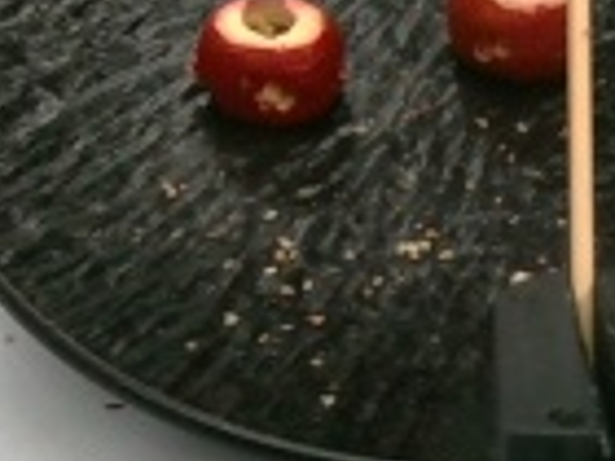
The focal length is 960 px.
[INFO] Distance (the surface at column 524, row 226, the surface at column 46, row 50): 4 in
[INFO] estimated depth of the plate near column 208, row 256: 7 in
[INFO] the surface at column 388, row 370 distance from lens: 6 in
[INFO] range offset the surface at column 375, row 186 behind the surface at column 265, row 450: 2 in
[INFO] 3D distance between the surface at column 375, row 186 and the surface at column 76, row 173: 2 in
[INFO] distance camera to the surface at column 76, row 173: 7 in
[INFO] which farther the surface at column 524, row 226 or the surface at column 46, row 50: the surface at column 46, row 50
